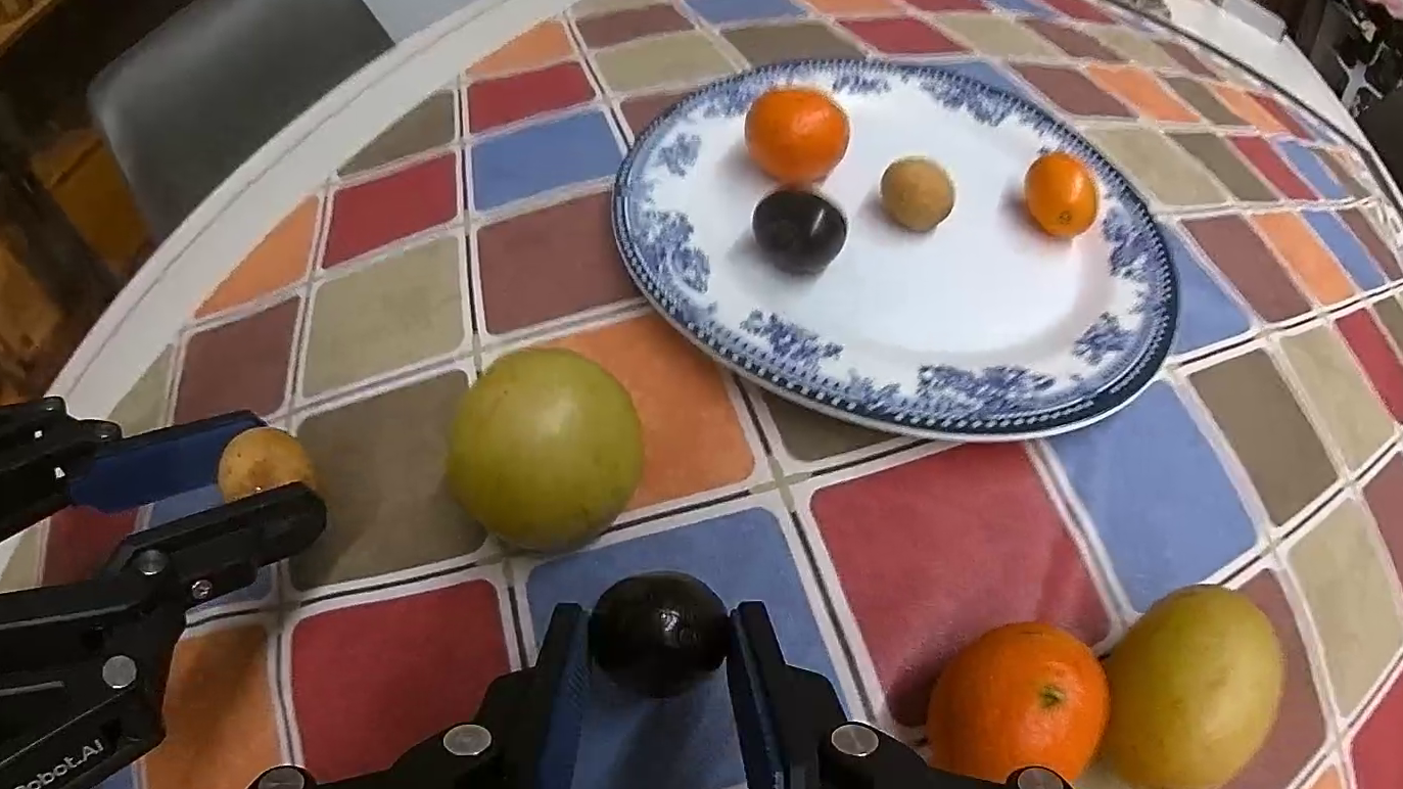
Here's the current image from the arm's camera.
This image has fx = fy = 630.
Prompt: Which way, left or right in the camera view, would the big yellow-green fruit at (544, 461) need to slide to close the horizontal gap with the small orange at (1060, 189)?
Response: right

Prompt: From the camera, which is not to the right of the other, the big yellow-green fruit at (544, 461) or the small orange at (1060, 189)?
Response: the big yellow-green fruit

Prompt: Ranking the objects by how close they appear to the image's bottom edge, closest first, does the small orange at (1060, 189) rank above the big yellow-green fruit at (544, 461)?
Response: no

